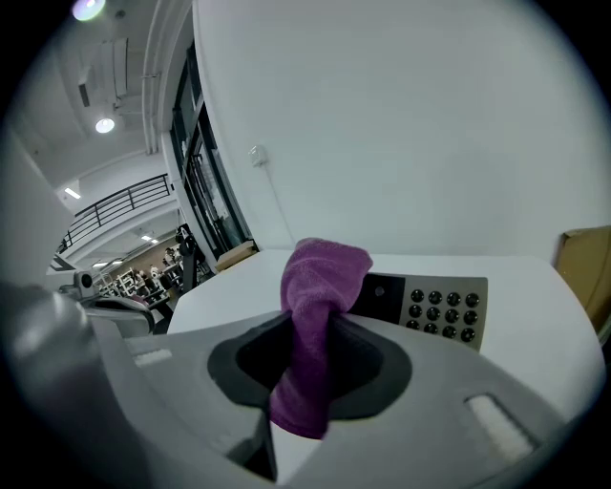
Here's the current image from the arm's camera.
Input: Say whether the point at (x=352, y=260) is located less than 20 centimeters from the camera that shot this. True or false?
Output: True.
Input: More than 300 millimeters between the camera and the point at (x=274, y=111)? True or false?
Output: True.
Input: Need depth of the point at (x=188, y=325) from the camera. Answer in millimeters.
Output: ~340 millimeters.
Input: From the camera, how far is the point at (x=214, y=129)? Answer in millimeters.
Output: ~784 millimeters.
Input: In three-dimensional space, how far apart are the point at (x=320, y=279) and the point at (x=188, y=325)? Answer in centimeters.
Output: ~51.1 centimeters.
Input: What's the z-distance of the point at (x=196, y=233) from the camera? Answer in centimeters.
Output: ~276.2 centimeters.
